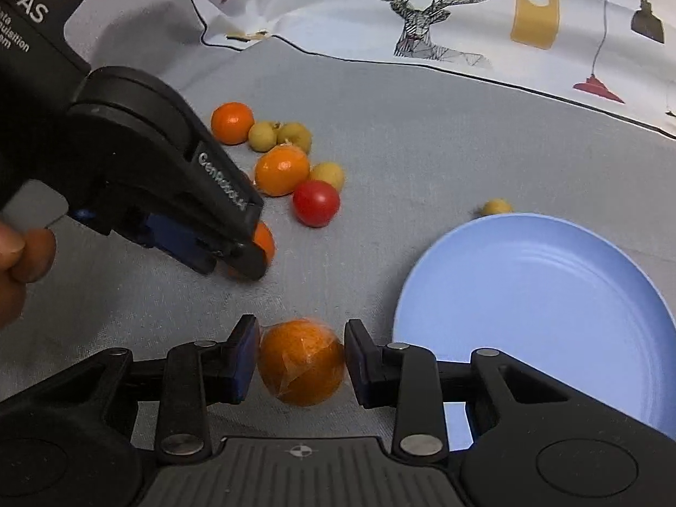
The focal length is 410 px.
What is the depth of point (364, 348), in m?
0.110
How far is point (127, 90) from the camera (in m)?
0.102
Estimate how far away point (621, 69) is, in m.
0.395
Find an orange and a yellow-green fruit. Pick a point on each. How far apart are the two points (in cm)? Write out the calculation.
Orange: at (301, 359), depth ≈ 13.4 cm
Yellow-green fruit: at (328, 172), depth ≈ 29.2 cm
Offset in the image plane ≈ 8.8 cm
Depth offset = 29.2 − 13.4 = 15.8 cm
Total distance = √(offset in the image plane² + depth offset²) = √(8.8² + 15.8²) = 18.1 cm
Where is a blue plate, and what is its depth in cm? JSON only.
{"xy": [539, 290], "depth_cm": 23.0}
